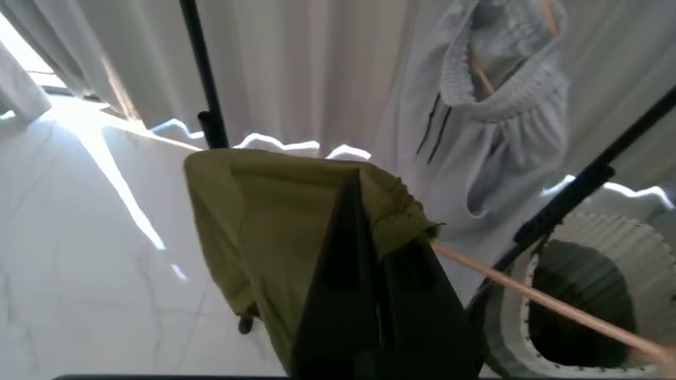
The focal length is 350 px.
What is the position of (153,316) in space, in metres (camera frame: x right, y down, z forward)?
(-0.596, 0.404, 1.109)

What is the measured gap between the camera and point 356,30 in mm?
1093

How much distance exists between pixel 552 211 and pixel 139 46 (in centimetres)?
140.1

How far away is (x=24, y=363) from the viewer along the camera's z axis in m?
1.001

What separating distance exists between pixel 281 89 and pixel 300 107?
0.358 feet

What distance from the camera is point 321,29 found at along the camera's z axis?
1.097m

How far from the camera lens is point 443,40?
51.7 centimetres

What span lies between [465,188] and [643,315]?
2.608 ft

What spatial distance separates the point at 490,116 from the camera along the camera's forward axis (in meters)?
0.398

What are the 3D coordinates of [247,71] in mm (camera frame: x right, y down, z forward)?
(-334, -458, 1287)

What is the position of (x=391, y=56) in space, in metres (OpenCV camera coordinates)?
(0.185, -0.459, 1.149)

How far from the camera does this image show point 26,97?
4.773 ft

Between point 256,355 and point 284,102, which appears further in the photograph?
point 284,102

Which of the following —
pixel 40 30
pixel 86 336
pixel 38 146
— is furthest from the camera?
pixel 38 146

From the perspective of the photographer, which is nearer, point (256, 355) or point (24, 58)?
point (256, 355)

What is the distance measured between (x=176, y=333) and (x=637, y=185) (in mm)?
1968

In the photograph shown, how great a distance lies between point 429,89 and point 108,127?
60.21 inches

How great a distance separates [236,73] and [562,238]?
1.235m

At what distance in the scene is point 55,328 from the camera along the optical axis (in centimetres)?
105.8

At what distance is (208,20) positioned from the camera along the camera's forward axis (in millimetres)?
1106

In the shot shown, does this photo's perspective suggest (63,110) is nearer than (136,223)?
No

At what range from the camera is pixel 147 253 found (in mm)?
1227

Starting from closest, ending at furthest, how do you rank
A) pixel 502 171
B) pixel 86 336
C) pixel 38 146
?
pixel 502 171 < pixel 86 336 < pixel 38 146
